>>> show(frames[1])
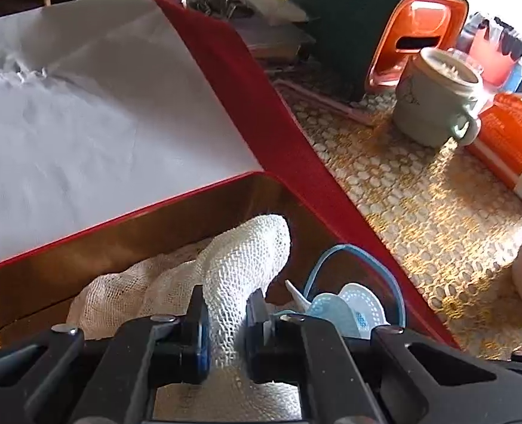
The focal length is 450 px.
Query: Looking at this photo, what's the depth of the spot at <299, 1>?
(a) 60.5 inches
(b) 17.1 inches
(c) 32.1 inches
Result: b
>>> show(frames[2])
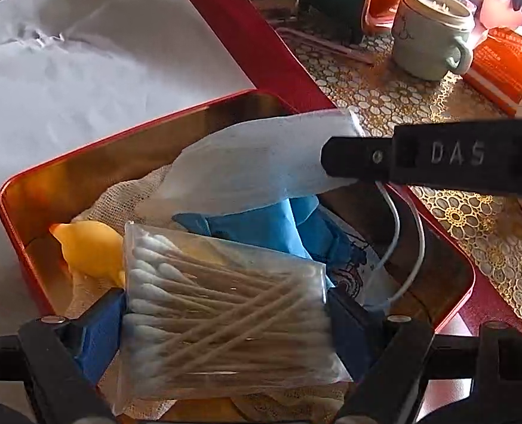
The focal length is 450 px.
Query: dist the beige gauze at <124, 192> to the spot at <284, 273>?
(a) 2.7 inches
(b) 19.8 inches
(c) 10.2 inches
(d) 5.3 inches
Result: d
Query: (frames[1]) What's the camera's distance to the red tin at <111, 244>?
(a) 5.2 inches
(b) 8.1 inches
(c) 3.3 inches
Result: b
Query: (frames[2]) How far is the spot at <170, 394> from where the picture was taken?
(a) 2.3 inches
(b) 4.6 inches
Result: b
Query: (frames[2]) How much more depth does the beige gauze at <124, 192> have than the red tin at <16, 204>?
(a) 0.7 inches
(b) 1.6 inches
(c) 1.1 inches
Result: b
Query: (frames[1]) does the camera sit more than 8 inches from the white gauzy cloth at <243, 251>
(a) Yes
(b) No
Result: b
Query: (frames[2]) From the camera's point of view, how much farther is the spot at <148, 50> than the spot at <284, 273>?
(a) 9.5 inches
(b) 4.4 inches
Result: a
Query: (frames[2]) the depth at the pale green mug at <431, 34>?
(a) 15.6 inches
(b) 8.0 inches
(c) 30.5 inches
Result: a
